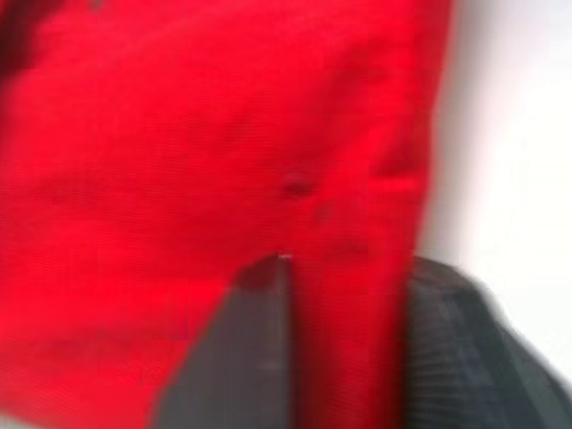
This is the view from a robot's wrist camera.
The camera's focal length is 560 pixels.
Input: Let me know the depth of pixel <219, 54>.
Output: 4.8 inches
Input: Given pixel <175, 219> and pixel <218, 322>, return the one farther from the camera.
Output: pixel <175, 219>
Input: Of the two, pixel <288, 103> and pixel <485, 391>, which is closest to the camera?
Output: pixel <485, 391>
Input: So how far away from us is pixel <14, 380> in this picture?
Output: 4.2 inches
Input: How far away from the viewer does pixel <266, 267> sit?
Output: 3.0 inches
